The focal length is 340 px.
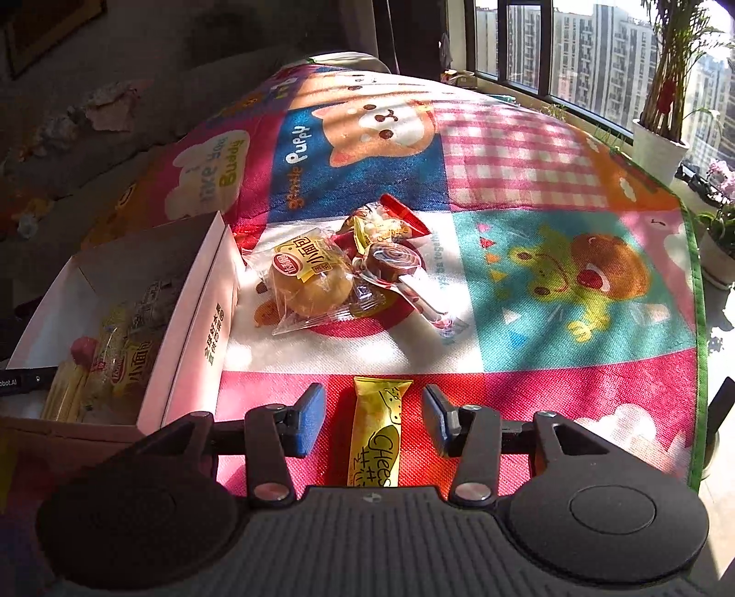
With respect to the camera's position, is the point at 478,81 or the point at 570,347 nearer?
the point at 570,347

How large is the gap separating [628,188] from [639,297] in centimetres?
19.1

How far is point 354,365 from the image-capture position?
22.2 cm

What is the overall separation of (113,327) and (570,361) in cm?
36.5

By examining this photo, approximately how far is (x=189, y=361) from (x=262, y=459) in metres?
0.14

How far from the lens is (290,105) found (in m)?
0.42

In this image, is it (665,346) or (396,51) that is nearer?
(665,346)

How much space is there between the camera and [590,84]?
5.790 ft

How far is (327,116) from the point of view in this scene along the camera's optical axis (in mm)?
389

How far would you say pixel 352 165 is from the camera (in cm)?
36.0

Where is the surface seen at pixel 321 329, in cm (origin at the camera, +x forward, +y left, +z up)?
(24.5, 3.7, -1.3)

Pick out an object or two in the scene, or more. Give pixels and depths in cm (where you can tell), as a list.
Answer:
- yellow cheese stick (379, 430)
- lollipop (398, 264): 25.1 cm
- wrapped bun (310, 280): 23.1 cm
- red-edged snack pack (381, 225): 28.5 cm

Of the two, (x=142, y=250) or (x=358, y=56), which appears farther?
(x=358, y=56)

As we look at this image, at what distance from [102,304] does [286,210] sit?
23.6cm

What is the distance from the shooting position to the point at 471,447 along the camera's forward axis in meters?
0.07

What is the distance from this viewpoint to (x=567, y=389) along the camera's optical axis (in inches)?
7.54

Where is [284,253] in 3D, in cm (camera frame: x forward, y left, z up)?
(24.9, 6.6, 4.3)

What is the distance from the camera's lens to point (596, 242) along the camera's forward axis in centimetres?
28.2
